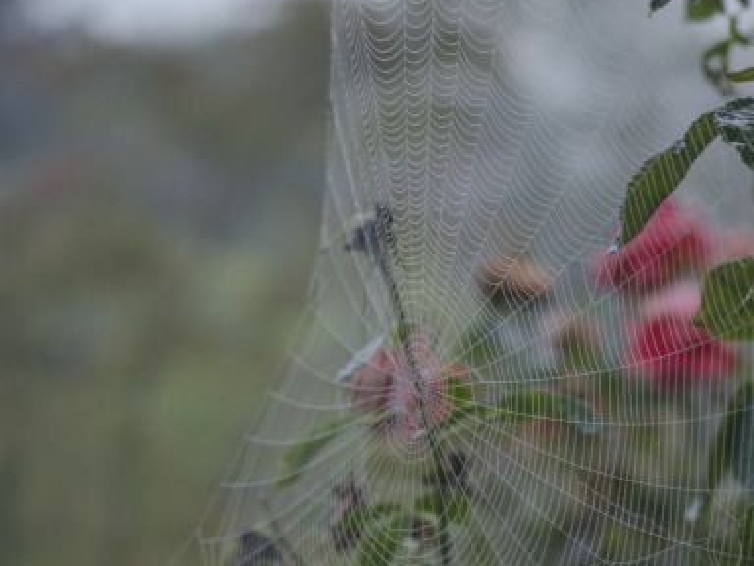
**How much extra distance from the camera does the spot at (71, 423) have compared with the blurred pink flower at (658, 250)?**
0.28 m

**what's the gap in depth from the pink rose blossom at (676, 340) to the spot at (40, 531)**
0.33 m

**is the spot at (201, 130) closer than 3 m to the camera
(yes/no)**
yes

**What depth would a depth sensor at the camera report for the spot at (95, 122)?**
1.35 m

